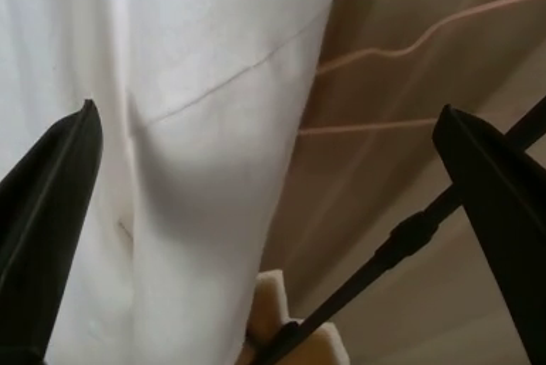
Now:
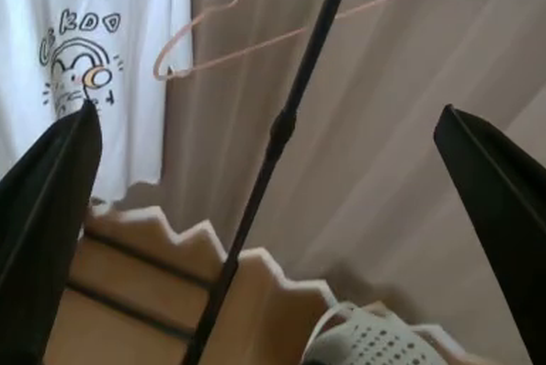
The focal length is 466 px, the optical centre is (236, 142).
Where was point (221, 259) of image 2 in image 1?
[282, 320]
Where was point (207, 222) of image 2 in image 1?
[284, 271]
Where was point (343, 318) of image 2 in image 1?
out of view
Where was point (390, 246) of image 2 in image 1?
out of view
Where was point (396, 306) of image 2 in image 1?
out of view
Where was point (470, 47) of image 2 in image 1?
out of view
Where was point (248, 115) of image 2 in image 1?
[370, 180]
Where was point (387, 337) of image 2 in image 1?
out of view
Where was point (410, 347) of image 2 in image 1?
out of view
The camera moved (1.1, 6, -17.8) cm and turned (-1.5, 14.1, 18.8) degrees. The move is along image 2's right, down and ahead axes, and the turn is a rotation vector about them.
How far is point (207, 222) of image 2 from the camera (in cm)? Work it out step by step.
In image 1: (284, 271)
Lens distortion: small
Without the rotation = (284, 271) rotated by (1.5, -14.1, -18.8) degrees = (208, 254)
Parallax in y = 254 - 222 = 32 px
Pixels from centre = 254 - 142 = 112 px
Depth = (focal length * move down - pixels from centre * move ahead) / parallax = (466 * 6 - 112 * (-17.8)) / 32 = (2796 - (-1993.6)) / 32 = 4789.6 / 32 = 149.7 cm
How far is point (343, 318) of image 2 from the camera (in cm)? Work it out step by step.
In image 1: out of view, so can't triangulate
Estimated depth ~ 104.1 cm
